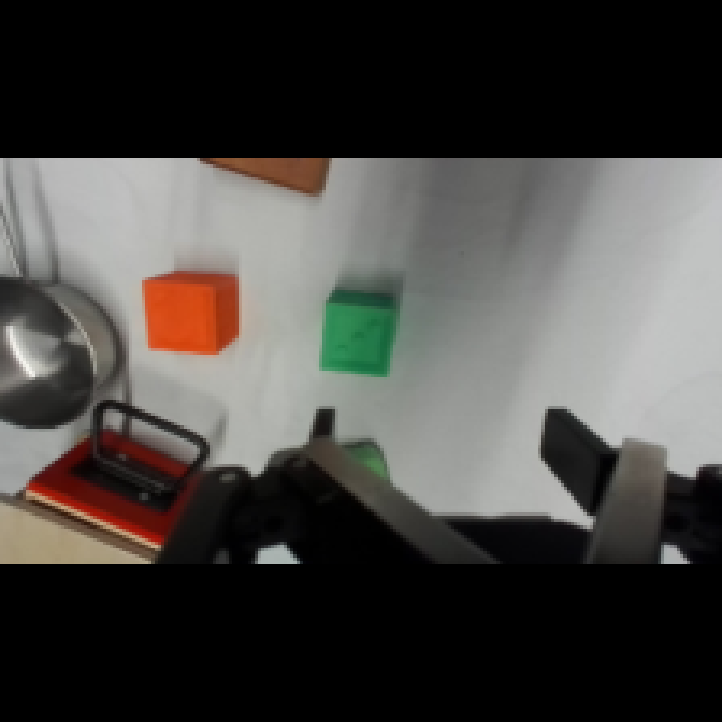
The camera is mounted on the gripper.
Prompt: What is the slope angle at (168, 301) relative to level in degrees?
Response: 2

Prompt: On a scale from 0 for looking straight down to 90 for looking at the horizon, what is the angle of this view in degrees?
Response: 18

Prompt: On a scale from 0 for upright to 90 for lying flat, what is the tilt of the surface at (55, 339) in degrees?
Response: 89

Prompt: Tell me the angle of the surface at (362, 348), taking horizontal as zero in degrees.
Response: 2

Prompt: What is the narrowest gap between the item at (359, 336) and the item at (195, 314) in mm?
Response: 80

